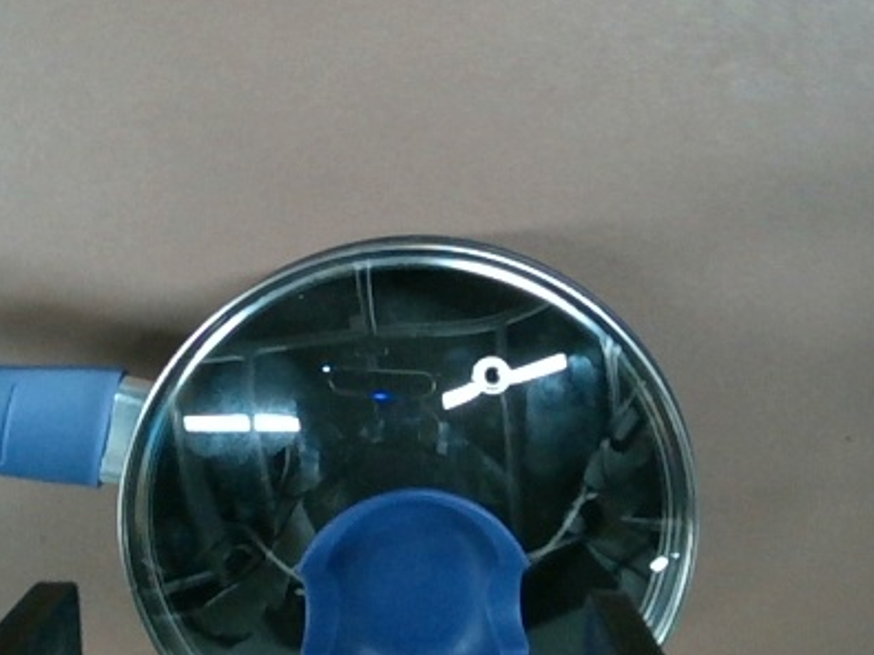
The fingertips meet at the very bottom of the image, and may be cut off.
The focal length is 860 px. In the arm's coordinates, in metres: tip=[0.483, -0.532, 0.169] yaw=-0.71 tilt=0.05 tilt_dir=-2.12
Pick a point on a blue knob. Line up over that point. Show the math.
Blue knob: at (412, 576)
Where the gripper would land: (343, 549)
Gap right in the image: about 0.016 m
Gap up in the image: about -0.008 m
Image right, in the arm's axes = (cos(yaw), sin(yaw)) = (cos(-0.71), sin(-0.71)) = (0.758, -0.652)
Image up, in the arm's axes = (-sin(yaw), cos(yaw)) = (0.652, 0.758)
Move = gap right * image right + gap up * image up = 0.016 * (0.758, -0.652) + (-0.008) * (0.652, 0.758) = (0.007, -0.016) m
Target = tip + move = (0.483, -0.532) + (0.007, -0.016) = (0.490, -0.548) m
Length of the move = sqrt(0.007^2 + (-0.016)^2) = 0.017 m
Lined up already (within 0.02 m)? 0.017 < 0.02, so yes
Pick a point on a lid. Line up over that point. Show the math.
Lid: at (392, 366)
Where the gripper would land: (343, 549)
Gap right in the image: about 0.014 m
Gap up in the image: about 0.033 m
Image right, in the arm's axes = (cos(yaw), sin(yaw)) = (cos(-0.71), sin(-0.71)) = (0.758, -0.652)
Image up, in the arm's axes = (-sin(yaw), cos(yaw)) = (0.652, 0.758)
Move = gap right * image right + gap up * image up = 0.014 * (0.758, -0.652) + 0.033 * (0.652, 0.758) = (0.032, 0.016) m
Target = tip + move = (0.483, -0.532) + (0.032, 0.016) = (0.515, -0.516) m
Length of the move = sqrt(0.032^2 + 0.016^2) = 0.036 m
Lined up already (within 0.02 m)? 0.036 >= 0.02, so no
